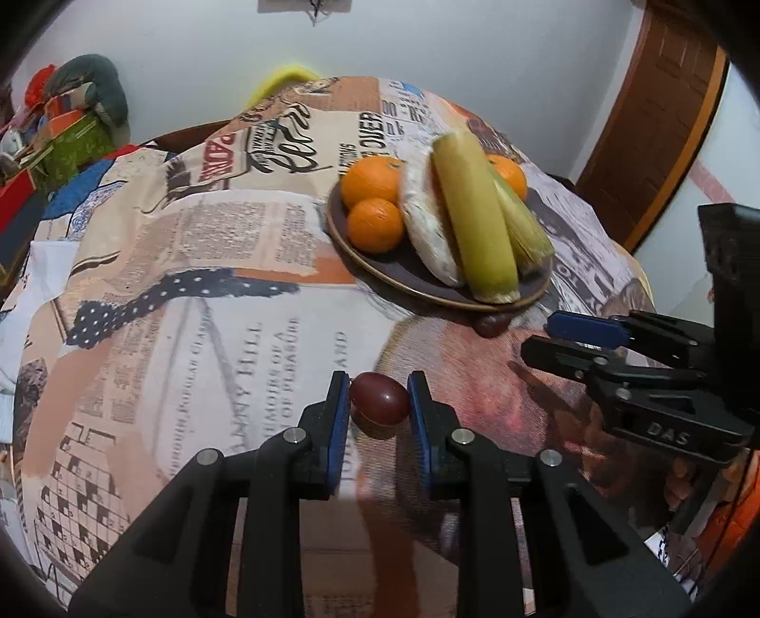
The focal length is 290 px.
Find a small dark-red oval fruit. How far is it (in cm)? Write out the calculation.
Pixel: (379, 398)
Edge pixels: (368, 421), (391, 377)
Span in pixels = √((391 − 368)² + (421 − 377)²) = 50 px
Real span ≈ 2.1 cm
Depth = focal length × real span / span in pixels = 290 × 2.1 / 50 = 12.2 cm
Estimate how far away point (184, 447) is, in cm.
9.9
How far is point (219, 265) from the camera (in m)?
0.166
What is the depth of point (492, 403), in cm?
14.3
